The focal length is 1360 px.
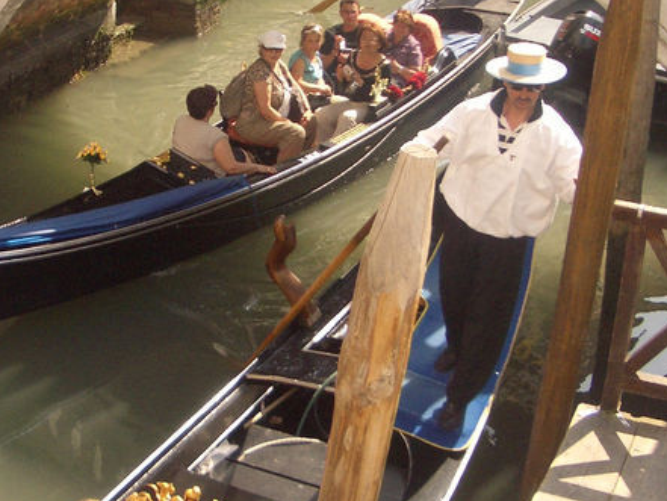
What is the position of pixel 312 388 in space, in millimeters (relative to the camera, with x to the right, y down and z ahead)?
(-59, 370, 3688)

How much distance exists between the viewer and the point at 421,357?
3.91m

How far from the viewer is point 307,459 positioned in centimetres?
351

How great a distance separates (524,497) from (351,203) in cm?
239

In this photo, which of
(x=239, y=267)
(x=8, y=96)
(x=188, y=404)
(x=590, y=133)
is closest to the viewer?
(x=590, y=133)

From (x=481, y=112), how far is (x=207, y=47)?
4.32m

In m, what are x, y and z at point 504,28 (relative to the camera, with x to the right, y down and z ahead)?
(0.84, -1.09, 6.71)

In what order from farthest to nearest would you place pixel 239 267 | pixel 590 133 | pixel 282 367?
pixel 239 267 > pixel 282 367 > pixel 590 133

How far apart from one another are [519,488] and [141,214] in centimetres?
165

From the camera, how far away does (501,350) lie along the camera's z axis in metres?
3.77

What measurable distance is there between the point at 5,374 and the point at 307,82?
74.8 inches

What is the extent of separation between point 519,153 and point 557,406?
65 cm

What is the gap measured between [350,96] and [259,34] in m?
2.04

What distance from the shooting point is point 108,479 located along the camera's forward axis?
13.5ft

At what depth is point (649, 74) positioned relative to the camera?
401cm

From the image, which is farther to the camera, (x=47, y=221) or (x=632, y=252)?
(x=47, y=221)

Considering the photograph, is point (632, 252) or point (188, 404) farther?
point (188, 404)

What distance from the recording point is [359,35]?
600cm

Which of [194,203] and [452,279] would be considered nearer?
[452,279]

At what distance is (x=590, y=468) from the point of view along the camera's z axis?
334 cm

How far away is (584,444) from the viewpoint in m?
3.42

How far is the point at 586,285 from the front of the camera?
3396mm

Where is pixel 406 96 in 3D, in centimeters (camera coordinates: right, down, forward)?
(32, -68, 597)
